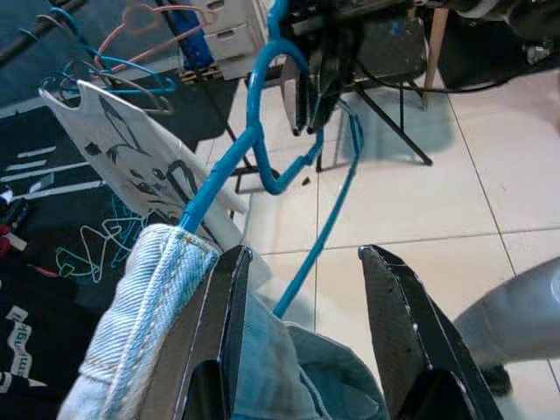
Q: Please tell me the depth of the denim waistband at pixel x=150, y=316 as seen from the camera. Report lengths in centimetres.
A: Looks like 8.7 centimeters.
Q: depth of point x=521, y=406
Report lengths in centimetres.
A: 79.6 centimeters or so.
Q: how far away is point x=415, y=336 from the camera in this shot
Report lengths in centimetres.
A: Roughly 7.2 centimeters.
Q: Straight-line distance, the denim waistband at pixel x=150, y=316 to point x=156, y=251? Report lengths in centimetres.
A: Approximately 1.7 centimeters.
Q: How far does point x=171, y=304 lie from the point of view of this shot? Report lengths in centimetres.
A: Around 9.1 centimeters.
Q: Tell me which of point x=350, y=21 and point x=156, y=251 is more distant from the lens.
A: It's point x=350, y=21.
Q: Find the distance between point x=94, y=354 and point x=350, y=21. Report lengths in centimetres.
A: 20.4 centimeters or so.
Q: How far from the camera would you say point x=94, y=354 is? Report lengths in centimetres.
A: That's 8.4 centimeters.
